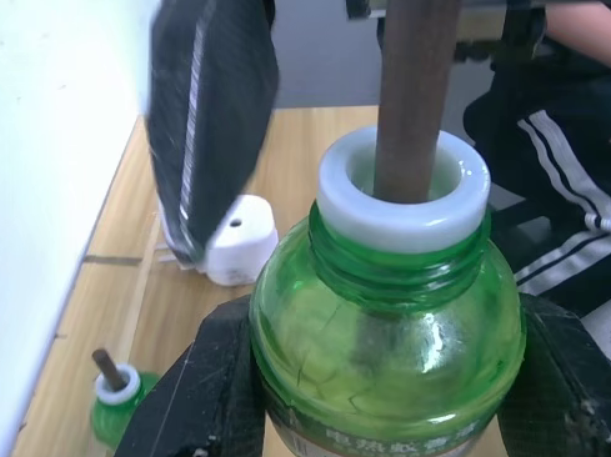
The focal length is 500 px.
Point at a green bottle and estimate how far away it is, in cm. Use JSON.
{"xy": [387, 329], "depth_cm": 6.3}
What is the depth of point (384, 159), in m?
0.060
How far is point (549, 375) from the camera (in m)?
0.068
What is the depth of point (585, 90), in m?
0.786
